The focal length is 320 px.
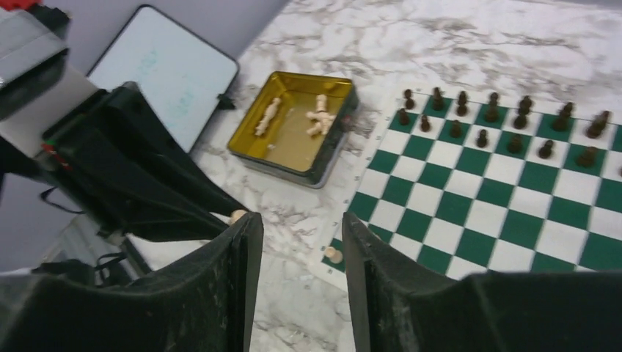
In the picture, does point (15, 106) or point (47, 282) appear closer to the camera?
point (47, 282)

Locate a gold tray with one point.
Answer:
(252, 150)

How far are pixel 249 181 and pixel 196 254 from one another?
45.4 cm

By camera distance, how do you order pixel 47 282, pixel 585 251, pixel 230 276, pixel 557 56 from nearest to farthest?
pixel 47 282, pixel 230 276, pixel 585 251, pixel 557 56

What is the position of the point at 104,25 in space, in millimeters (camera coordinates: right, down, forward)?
(-370, -271, 558)

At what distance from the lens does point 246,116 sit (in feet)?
1.80

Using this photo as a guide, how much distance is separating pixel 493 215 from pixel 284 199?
287mm

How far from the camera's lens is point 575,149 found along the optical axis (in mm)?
376

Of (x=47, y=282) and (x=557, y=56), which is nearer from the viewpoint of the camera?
(x=47, y=282)

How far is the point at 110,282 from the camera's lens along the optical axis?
541 millimetres

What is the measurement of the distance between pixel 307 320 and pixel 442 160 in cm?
27.5

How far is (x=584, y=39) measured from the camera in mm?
436

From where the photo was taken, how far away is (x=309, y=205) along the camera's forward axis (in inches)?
18.75

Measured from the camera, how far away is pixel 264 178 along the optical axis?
532 millimetres

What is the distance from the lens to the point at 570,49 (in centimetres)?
43.7

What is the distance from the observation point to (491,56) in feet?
1.57

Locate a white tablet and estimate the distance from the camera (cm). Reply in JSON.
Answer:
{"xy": [169, 70], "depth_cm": 59.2}

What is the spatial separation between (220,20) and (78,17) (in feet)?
0.89

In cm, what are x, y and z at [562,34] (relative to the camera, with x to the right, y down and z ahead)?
(35.9, -20.8, 45.2)
